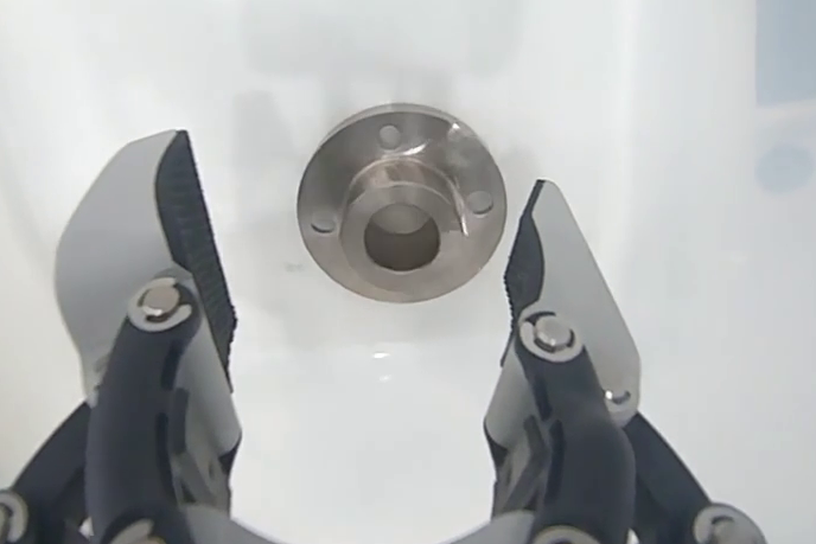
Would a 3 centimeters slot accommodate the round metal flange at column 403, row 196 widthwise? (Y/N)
N

